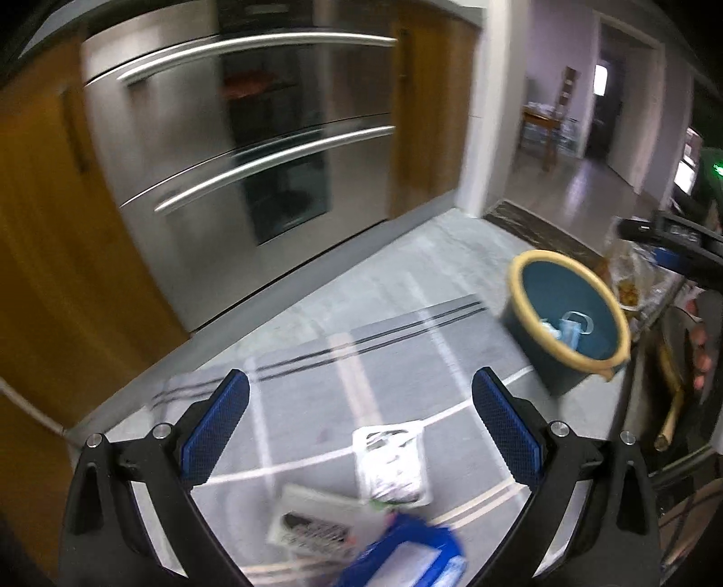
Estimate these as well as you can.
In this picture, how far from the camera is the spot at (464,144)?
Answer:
83.9 centimeters
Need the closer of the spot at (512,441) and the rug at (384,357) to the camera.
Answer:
the spot at (512,441)
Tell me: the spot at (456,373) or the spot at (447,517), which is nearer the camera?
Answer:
the spot at (447,517)
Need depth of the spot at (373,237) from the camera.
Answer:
78.7 centimeters
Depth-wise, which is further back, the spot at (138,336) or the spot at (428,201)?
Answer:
the spot at (428,201)
